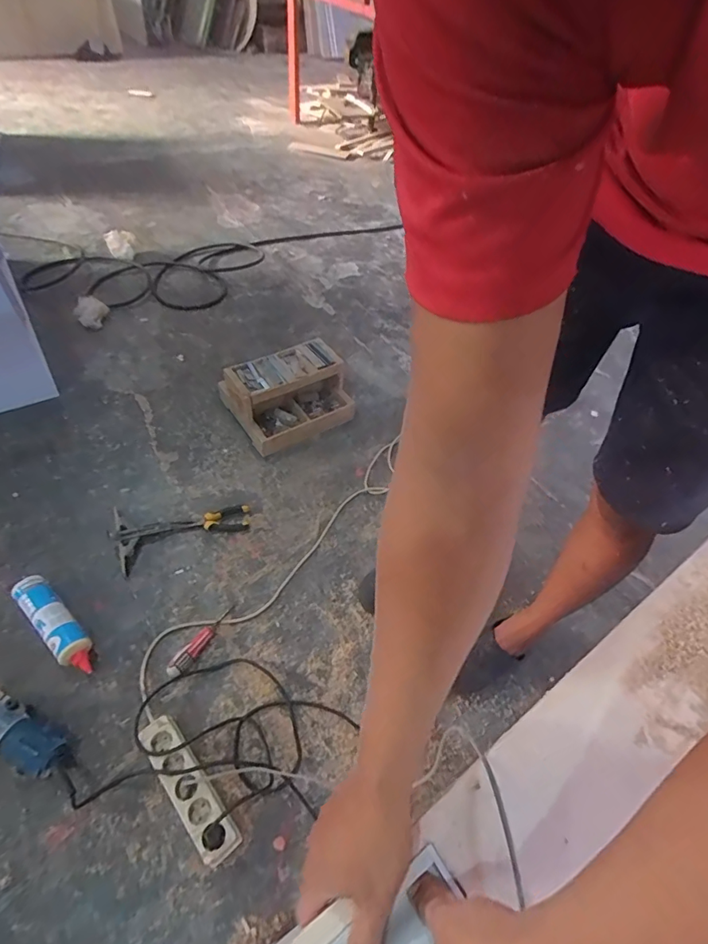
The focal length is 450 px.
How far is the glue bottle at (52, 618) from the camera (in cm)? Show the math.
Edges: (22, 578), (90, 674)
Real span across the view ~ 25.0 cm
Span in the image = sqrt((90 - 22)**2 + (674 - 578)**2) = 118 px
Depth = focal length * real span / span in the image = 450 * 25.0 / 118 = 95.3 cm
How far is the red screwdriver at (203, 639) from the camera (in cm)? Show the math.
Edges: (232, 610), (167, 675)
Real span across the view ~ 20.0 cm
Span in the image = sqrt((232 - 167)**2 + (675 - 610)**2) = 92 px
Depth = focal length * real span / span in the image = 450 * 20.0 / 92 = 97.8 cm
